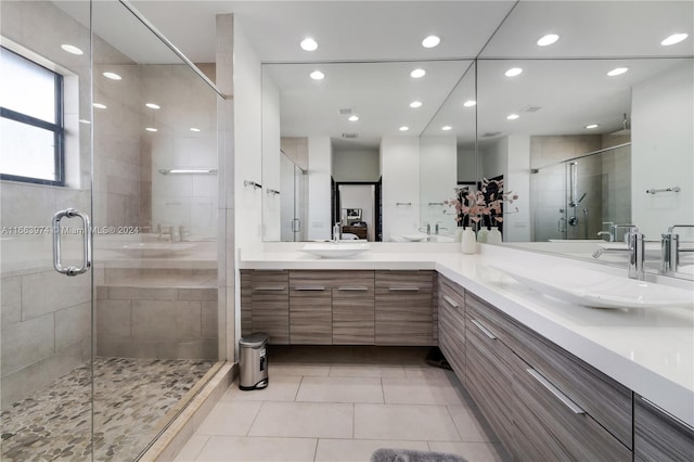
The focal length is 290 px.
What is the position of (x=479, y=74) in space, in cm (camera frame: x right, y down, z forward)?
(112, -132, 243)

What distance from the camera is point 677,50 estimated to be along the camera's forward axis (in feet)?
3.34

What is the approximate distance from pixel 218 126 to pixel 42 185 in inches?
40.3

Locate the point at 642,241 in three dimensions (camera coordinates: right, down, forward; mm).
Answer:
(1135, 40, 1109)

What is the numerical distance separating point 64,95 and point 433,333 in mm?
2739

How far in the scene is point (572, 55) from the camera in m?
1.47

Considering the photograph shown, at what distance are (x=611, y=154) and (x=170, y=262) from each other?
277 centimetres

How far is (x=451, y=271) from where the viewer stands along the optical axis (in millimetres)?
1801

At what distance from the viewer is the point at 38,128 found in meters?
1.52

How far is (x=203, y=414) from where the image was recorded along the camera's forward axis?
1.65 m

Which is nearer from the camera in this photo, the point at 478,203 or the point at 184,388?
the point at 184,388

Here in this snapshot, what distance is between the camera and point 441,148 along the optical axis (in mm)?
2711

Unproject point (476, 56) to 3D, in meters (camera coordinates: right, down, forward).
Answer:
(1.11, -1.49, 2.47)

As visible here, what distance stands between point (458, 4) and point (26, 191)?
2762 mm

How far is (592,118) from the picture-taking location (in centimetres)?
137

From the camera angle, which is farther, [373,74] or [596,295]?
[373,74]

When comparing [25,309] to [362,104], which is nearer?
[25,309]

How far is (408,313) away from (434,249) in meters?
0.81

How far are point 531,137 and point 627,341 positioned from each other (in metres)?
1.50

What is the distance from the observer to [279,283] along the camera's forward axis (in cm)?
217

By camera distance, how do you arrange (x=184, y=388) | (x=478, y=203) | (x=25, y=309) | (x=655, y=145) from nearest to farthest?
(x=655, y=145), (x=25, y=309), (x=184, y=388), (x=478, y=203)

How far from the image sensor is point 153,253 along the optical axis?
7.17 feet

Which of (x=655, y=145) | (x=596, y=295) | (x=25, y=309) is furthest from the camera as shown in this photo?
(x=25, y=309)
